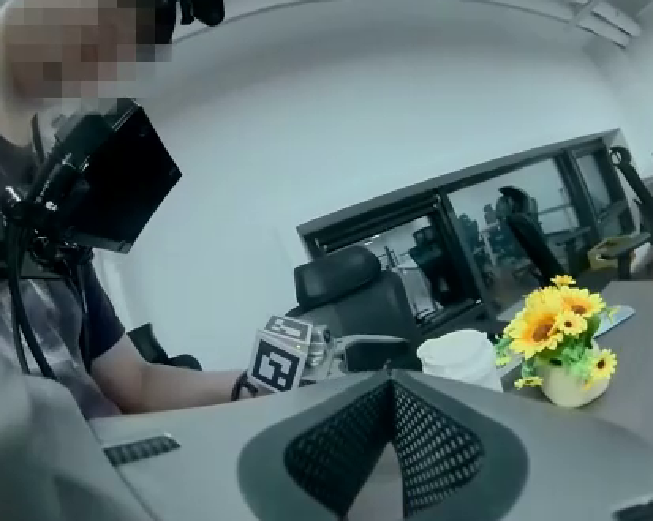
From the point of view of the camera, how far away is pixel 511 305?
4.663ft

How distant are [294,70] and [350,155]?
0.704 meters

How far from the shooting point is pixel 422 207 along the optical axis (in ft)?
4.733

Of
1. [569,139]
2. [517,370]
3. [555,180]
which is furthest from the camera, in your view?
[555,180]

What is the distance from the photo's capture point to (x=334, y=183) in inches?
48.29

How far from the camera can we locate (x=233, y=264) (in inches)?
47.63

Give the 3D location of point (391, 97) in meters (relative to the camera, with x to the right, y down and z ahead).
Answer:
(0.351, -1.015, 1.247)

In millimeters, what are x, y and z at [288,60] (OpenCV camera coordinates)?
(-312, -1254, 1280)

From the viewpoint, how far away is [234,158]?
1.253m

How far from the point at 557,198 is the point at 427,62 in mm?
1684

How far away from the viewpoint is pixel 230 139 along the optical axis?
4.143 feet

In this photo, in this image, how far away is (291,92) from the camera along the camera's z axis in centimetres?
127.1

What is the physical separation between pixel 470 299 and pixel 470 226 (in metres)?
0.528

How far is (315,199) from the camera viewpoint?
1223 mm

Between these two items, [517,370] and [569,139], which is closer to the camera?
[517,370]

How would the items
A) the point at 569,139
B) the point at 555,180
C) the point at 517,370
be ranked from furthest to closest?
the point at 555,180 > the point at 569,139 > the point at 517,370

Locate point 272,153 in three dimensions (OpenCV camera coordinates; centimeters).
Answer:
(-30.7, -56.7, 124.9)

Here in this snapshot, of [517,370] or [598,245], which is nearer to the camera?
[517,370]

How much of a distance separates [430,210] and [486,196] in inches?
20.05

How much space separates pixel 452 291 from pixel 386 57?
5.579ft

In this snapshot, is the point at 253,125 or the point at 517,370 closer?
the point at 517,370

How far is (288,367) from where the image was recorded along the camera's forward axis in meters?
0.253

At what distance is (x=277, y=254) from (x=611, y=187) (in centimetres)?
353.2
